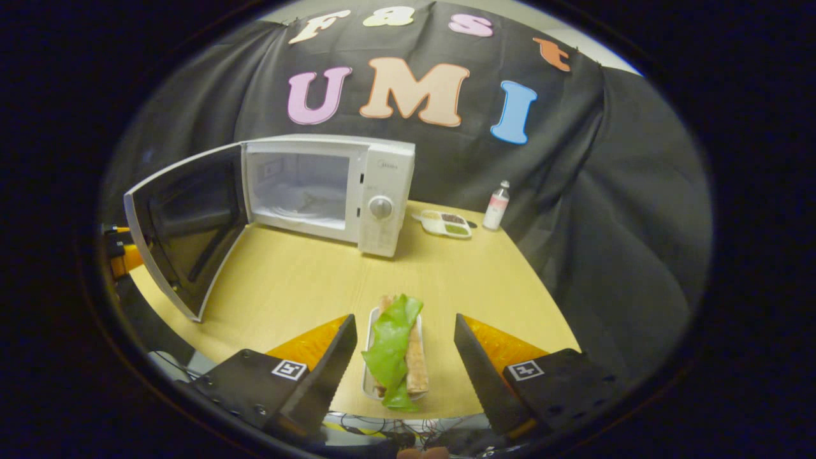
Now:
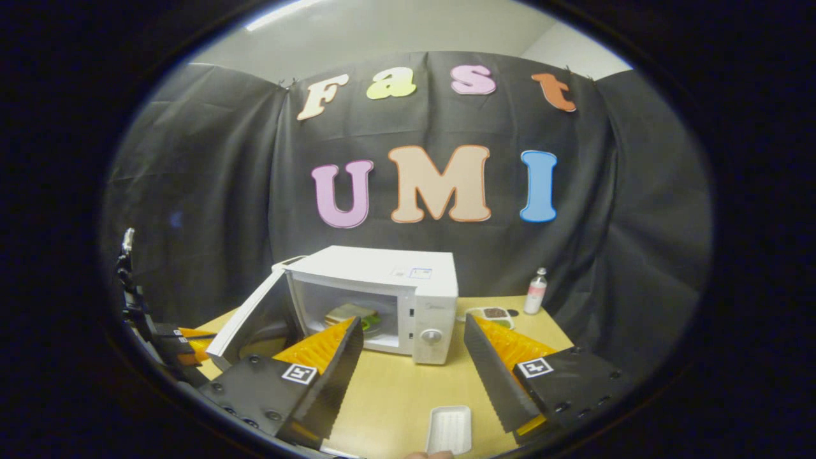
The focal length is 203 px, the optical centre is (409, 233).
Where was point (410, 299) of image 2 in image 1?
[362, 161]
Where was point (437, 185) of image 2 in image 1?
[411, 89]
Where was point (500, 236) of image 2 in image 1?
[467, 145]
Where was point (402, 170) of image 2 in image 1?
[379, 74]
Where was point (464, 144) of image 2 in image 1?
[446, 63]
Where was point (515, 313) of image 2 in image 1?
[474, 226]
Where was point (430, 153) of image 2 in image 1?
[410, 65]
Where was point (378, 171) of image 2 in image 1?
[356, 76]
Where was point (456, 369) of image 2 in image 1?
[407, 268]
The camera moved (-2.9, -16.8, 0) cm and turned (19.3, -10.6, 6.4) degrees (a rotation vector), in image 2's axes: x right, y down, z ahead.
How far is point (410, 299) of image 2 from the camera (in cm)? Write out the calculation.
Match in image 1: (362, 161)
Lens distortion: too large to triangulate
Depth by eye ~ 39.5 cm
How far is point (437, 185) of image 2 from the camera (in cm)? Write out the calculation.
Match in image 1: (411, 89)
Lens distortion: too large to triangulate
Depth by eye ~ 70.4 cm
